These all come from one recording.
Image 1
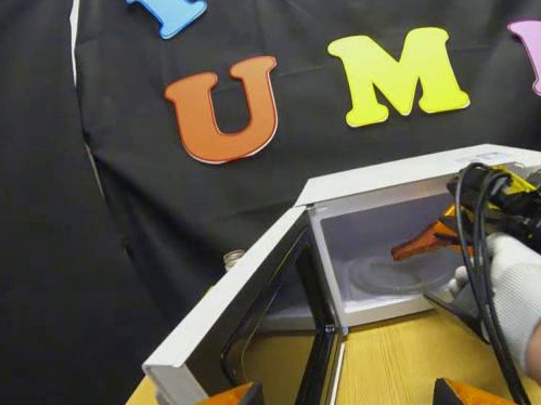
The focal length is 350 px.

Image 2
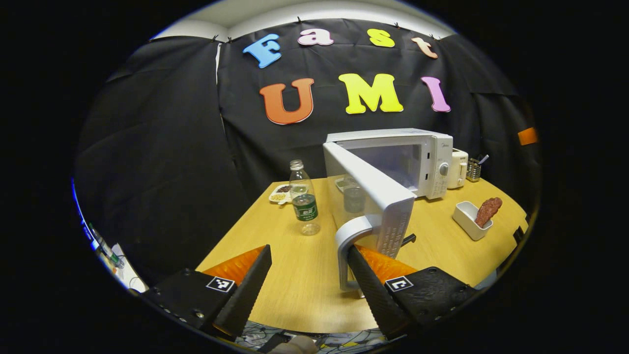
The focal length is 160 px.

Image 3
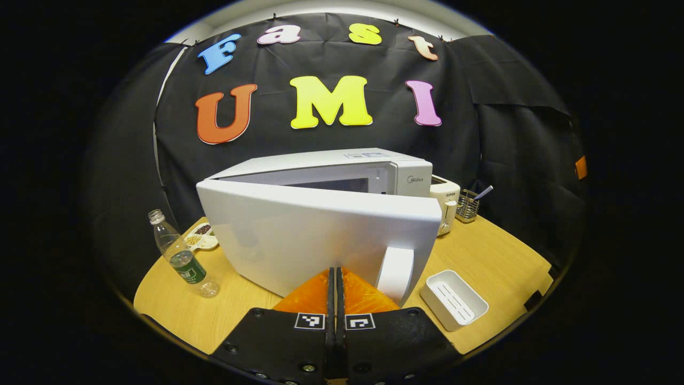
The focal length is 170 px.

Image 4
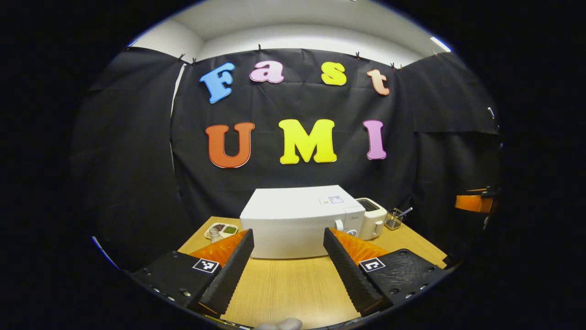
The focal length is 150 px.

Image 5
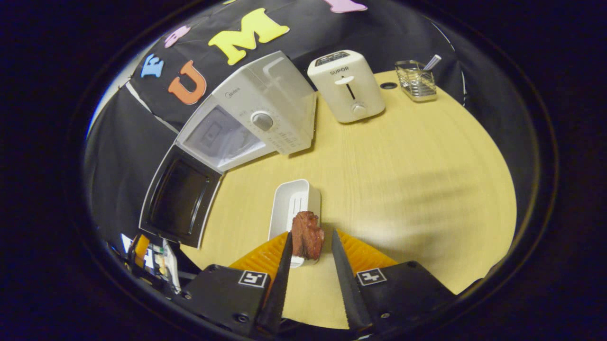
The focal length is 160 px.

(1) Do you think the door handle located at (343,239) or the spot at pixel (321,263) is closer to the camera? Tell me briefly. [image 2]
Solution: the door handle located at (343,239)
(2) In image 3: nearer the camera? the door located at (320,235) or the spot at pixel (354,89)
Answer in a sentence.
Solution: The door located at (320,235) is in front.
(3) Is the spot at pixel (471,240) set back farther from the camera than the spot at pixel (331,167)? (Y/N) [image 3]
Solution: Y
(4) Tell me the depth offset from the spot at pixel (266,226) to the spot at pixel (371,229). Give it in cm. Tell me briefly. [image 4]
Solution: Estimated 9.5 cm.
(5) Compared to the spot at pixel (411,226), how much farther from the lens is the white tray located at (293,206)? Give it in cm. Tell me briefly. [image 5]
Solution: 10.8 cm behind.
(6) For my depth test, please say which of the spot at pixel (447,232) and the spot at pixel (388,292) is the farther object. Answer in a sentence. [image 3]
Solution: The spot at pixel (447,232) is more distant.
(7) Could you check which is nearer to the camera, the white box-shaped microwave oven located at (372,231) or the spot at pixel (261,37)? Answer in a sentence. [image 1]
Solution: The white box-shaped microwave oven located at (372,231) is closer.
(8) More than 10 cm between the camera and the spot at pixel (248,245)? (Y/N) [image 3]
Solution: Y
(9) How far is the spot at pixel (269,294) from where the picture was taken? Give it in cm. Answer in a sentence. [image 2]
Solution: It's 21.2 cm away.
